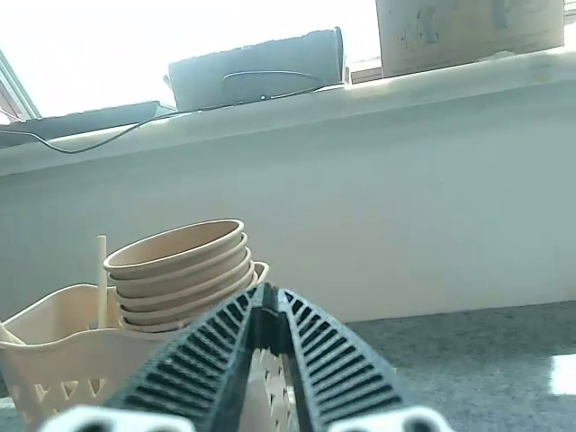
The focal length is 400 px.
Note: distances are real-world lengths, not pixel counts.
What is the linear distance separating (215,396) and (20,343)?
0.707 feet

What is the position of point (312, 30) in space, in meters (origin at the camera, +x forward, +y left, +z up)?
(0.400, -0.015, 0.183)

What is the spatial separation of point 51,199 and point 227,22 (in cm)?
47.1

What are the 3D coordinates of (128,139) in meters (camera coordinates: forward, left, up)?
(0.457, 0.190, 0.086)

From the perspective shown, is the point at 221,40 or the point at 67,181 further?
the point at 221,40

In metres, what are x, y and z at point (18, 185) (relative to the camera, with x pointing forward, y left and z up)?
(0.521, 0.358, 0.039)

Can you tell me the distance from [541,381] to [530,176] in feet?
0.691

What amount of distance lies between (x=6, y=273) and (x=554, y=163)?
2.287 feet

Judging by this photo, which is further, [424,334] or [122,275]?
[424,334]

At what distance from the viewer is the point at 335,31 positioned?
0.392m

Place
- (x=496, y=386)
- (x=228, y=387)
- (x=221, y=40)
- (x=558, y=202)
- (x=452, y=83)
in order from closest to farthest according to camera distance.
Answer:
(x=228, y=387)
(x=496, y=386)
(x=452, y=83)
(x=558, y=202)
(x=221, y=40)

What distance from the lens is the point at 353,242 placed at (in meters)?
0.483

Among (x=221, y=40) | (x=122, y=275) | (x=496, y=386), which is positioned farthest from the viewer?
(x=221, y=40)

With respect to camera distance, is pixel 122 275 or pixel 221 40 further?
pixel 221 40

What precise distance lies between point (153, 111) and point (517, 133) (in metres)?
0.401

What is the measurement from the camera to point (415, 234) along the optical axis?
471 millimetres

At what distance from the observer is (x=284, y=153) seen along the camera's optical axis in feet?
1.536

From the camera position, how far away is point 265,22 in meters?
0.767

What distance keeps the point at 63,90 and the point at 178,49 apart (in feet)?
0.911

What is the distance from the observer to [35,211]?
52.8cm

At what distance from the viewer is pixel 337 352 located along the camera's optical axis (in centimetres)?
9.6

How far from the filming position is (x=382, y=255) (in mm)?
482

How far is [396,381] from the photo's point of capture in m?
0.085
